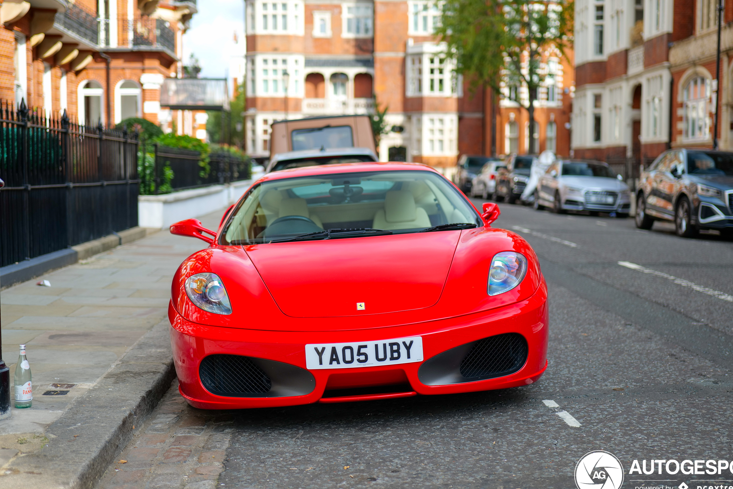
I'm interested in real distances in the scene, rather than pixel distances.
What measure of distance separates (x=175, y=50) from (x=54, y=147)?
30.6 m

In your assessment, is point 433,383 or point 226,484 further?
point 433,383

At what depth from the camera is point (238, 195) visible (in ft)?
96.3

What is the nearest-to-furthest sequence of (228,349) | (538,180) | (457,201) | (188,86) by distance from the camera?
(228,349), (457,201), (538,180), (188,86)

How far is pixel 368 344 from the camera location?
13.4ft

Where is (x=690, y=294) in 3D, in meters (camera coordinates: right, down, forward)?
(3.21, 0.50, 8.48)

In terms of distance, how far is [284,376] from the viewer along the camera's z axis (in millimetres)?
4189

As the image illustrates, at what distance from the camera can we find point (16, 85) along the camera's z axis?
22.5 m

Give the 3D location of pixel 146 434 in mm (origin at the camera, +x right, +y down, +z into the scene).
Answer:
(-1114, 959, 4342)

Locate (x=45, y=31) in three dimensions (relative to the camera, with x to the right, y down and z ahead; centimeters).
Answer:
(-854, -566, 2283)

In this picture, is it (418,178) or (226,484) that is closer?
(226,484)

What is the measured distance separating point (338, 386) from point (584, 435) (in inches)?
47.0

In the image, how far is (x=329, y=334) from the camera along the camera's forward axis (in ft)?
13.5

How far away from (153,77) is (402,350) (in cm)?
3263

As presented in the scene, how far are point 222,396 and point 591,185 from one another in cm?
1998

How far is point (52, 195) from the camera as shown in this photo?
1029 centimetres

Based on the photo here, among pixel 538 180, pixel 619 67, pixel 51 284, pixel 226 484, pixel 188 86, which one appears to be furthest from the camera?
pixel 619 67

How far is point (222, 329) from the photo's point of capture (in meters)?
4.23

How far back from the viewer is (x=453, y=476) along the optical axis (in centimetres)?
354

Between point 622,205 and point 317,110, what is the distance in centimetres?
4404

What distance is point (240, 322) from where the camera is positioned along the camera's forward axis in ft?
13.9

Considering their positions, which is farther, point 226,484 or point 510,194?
point 510,194

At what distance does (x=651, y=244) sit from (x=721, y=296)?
19.5 feet
